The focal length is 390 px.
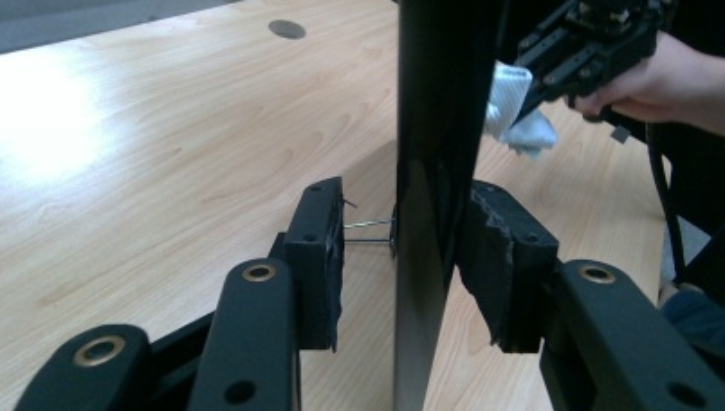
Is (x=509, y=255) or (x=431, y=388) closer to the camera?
(x=509, y=255)

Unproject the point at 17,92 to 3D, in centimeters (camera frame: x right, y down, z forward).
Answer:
(-28.9, -9.5, 32.3)

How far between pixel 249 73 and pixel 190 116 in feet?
0.32

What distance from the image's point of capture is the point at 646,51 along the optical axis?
0.909ft

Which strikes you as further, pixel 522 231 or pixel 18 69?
pixel 18 69

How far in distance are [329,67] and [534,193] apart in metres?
0.28

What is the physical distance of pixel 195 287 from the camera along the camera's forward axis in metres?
0.26

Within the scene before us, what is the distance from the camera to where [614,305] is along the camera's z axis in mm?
61

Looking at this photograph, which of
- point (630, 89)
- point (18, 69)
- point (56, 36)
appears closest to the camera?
point (630, 89)

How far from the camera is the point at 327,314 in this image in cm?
7.9

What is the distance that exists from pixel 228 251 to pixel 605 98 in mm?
309

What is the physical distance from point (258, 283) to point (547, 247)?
53 millimetres

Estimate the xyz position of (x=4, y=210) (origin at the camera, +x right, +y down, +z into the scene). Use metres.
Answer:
(-0.238, 0.003, 0.256)

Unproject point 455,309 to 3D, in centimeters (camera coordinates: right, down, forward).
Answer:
(7.1, 7.9, 29.8)

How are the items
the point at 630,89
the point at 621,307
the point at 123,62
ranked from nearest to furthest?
the point at 621,307
the point at 630,89
the point at 123,62

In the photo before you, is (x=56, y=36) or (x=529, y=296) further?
(x=56, y=36)

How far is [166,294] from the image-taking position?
249 millimetres

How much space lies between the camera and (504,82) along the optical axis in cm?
26.7

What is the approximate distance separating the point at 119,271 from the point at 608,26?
378 mm

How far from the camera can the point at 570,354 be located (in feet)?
0.23

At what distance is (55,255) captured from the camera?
9.70 inches

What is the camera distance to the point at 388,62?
526mm

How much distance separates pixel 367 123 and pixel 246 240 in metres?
0.20
